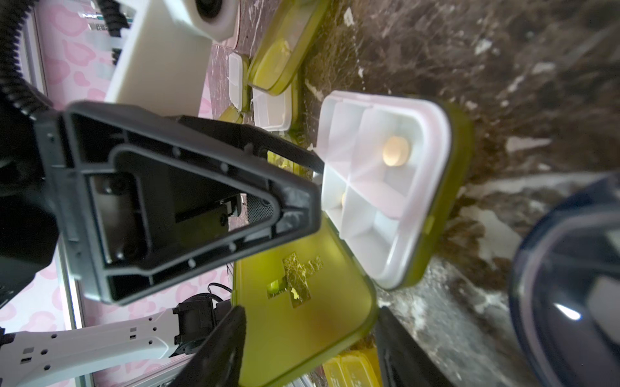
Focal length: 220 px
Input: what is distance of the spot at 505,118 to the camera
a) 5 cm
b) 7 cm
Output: b
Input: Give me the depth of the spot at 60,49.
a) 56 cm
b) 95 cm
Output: a
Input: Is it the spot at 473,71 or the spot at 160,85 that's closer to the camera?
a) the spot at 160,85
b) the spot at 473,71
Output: b
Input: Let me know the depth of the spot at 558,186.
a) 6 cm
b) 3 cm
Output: a
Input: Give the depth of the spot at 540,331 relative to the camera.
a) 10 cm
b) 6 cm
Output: b
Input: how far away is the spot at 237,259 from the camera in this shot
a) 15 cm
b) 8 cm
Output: b
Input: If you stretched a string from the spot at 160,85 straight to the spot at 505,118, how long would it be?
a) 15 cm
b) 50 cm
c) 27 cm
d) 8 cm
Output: a
